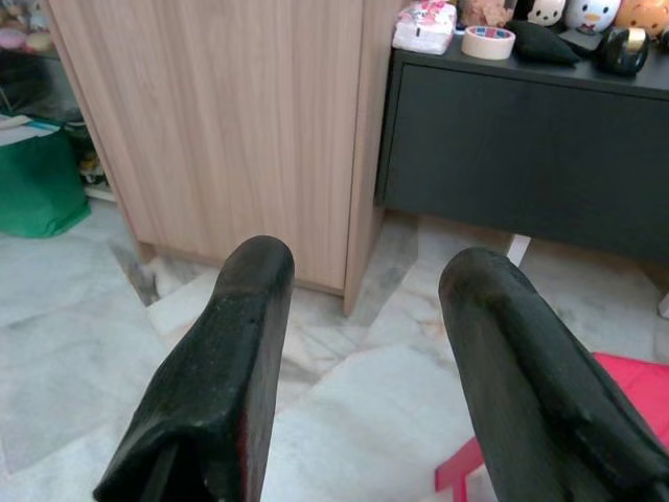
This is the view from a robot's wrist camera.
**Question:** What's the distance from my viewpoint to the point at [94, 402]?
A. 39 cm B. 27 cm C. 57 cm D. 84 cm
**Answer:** D. 84 cm

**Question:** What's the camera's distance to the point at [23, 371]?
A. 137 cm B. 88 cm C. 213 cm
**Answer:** B. 88 cm

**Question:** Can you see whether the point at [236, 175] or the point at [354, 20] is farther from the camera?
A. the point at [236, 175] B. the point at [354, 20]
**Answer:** A. the point at [236, 175]

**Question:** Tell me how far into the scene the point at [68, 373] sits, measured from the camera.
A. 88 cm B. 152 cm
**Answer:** A. 88 cm

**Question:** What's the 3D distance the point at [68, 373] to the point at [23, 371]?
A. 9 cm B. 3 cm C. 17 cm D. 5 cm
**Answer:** A. 9 cm

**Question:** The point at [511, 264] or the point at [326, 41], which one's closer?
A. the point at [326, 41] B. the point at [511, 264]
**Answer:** B. the point at [511, 264]

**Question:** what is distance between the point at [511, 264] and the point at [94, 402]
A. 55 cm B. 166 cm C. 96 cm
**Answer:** C. 96 cm

